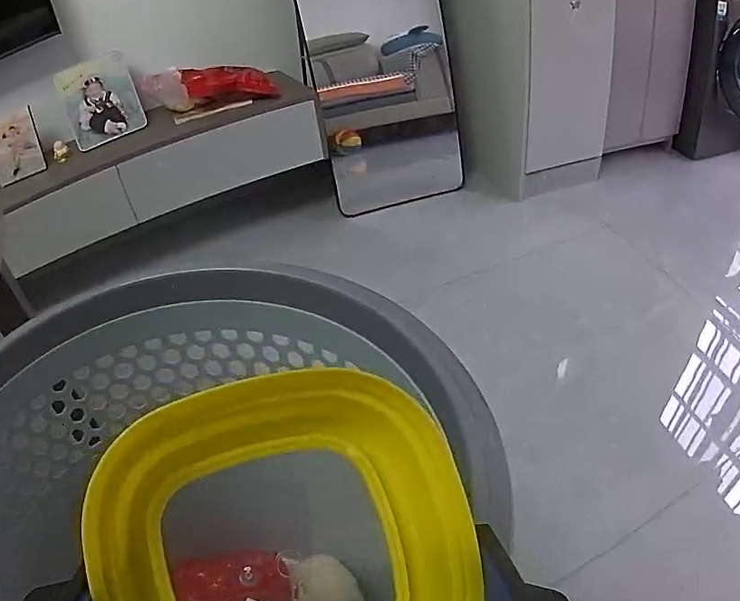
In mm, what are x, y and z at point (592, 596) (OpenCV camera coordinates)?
(376, 451, 755)

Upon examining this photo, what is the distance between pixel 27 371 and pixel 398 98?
143.9 cm

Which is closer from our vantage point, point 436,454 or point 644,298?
point 436,454

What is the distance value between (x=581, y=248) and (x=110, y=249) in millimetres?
1354

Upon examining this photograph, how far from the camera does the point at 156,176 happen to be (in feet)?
4.288

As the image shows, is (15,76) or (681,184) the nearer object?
(15,76)

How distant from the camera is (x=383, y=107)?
1.513 m

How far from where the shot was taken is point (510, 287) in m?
1.331

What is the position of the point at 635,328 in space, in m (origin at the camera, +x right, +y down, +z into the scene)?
(0.627, 0.041, 1.213)

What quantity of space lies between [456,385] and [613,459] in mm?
907

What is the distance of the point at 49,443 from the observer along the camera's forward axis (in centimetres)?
26.2

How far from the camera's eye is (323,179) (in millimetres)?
1752

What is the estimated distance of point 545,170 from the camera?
5.278 feet

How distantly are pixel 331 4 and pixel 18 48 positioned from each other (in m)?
0.800

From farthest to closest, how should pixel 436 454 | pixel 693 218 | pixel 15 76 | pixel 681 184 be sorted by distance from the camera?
pixel 681 184, pixel 693 218, pixel 15 76, pixel 436 454

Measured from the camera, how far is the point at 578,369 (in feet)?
3.685

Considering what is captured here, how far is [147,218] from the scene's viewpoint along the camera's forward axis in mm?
1358

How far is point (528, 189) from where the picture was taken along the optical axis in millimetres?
1624

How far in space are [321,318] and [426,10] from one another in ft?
4.767

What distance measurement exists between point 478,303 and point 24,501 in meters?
1.138

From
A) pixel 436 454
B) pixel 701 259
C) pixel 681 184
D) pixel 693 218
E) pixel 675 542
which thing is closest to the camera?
pixel 436 454

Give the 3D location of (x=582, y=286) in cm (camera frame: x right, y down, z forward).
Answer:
(53.2, -5.1, 132.8)
